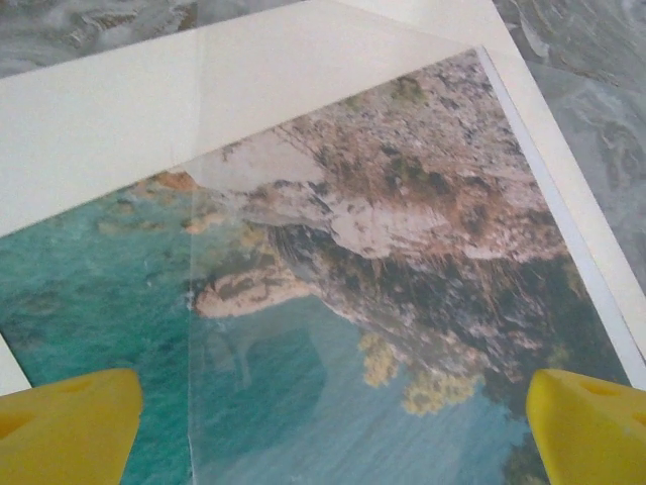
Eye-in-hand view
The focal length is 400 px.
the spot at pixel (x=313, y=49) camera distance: 18.6 cm
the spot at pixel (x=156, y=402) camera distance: 13.9 cm
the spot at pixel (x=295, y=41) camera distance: 18.3 cm
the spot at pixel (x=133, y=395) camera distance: 9.2 cm
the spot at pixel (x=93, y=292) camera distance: 13.8 cm
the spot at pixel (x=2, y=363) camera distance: 12.7 cm
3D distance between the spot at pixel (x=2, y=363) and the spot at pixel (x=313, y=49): 17.4 cm
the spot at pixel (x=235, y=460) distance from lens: 14.5 cm
